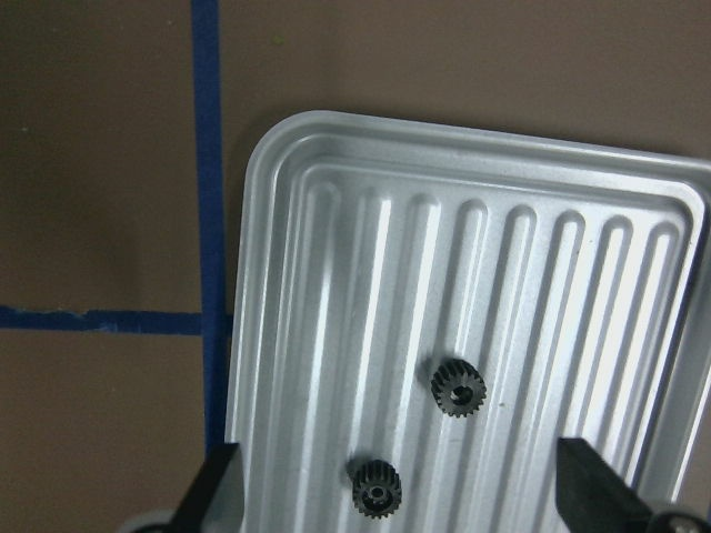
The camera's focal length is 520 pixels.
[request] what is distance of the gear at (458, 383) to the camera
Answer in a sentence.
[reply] The gear at (458, 383) lies at roughly 212 millimetres from the camera.
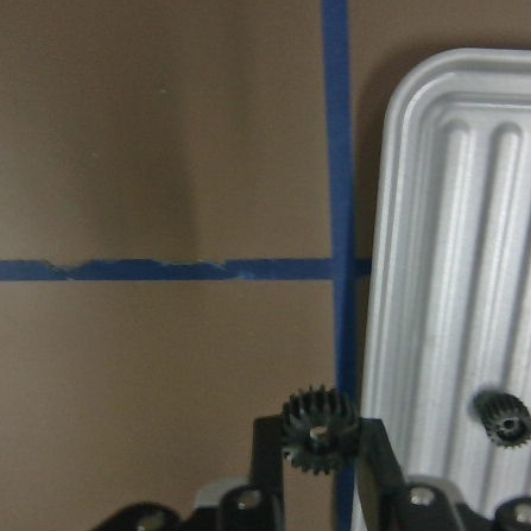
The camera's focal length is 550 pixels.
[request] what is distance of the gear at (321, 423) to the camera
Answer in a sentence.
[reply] The gear at (321, 423) lies at roughly 148 millimetres from the camera.
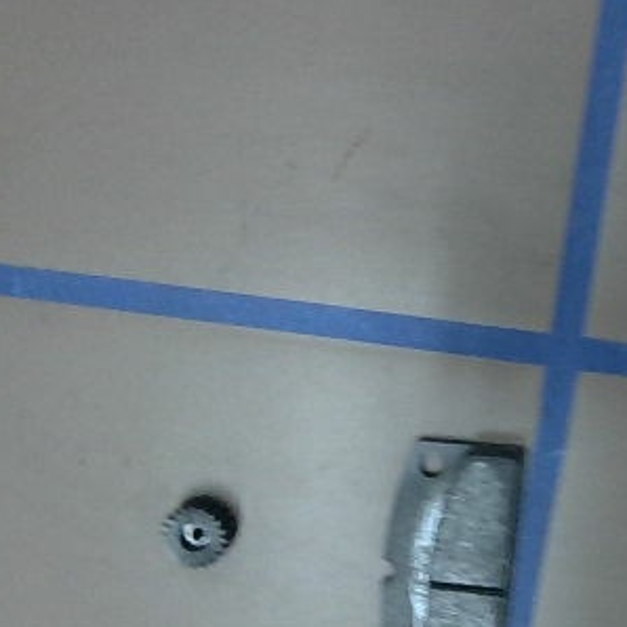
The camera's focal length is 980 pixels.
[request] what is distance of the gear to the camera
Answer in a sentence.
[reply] The gear lies at roughly 308 millimetres from the camera.
